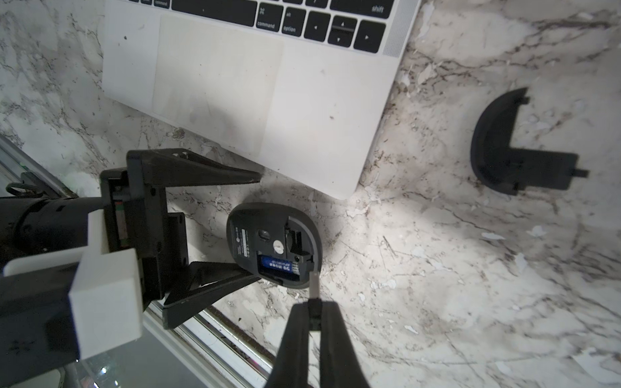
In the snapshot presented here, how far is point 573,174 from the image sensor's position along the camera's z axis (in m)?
0.122

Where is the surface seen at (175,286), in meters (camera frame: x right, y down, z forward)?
(-0.112, 0.071, 0.185)

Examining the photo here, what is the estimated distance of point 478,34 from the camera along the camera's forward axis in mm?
128

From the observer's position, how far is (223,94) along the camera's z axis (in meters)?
0.193

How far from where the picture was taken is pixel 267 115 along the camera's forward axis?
0.180m

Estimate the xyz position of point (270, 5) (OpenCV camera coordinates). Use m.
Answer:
(-0.030, -0.131, 0.164)

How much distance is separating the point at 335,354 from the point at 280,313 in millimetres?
169

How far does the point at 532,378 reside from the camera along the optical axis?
0.487 ft

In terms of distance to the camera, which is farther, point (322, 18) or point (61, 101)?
point (61, 101)

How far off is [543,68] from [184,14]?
26.3cm

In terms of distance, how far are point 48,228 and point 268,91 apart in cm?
17.6

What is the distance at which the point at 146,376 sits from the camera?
12.67 inches

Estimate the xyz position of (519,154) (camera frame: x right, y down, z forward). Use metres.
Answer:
(0.122, -0.021, 0.131)

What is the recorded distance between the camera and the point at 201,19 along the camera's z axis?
7.44 inches

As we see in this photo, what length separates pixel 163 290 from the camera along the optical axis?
0.167m

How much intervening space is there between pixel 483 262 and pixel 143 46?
0.337 m

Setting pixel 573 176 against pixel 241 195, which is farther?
pixel 241 195

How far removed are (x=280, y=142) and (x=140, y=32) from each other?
184 mm

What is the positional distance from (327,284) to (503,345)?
0.123m

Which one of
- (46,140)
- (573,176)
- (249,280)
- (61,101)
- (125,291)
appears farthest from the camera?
(46,140)

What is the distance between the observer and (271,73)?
173 millimetres

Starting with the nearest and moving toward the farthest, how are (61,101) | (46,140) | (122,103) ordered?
(122,103) < (61,101) < (46,140)

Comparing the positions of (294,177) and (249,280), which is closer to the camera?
(294,177)
